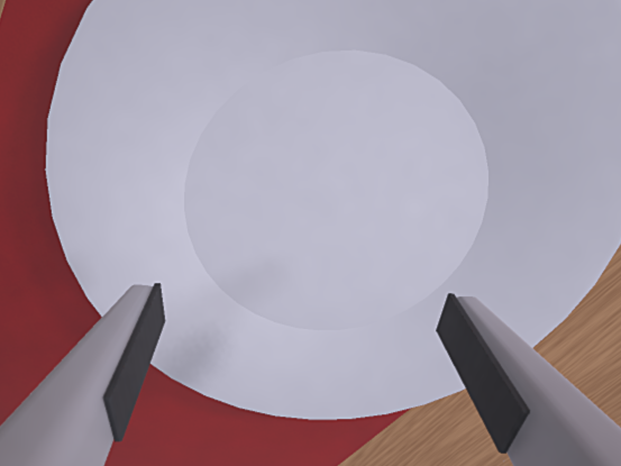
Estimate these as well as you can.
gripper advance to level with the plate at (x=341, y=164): 5.5 centimeters
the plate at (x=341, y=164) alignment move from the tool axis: right: 1.7 centimeters; up: 1.9 centimeters
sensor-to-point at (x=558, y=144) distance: 12.5 centimeters
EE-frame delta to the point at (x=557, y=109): right: 8.1 centimeters; up: 4.0 centimeters; forward: 4.7 centimeters
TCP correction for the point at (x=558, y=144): right: 8.6 centimeters; up: 2.9 centimeters
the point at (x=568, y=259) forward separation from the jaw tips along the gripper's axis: 4.3 centimeters
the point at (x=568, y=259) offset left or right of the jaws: right: 10.2 centimeters
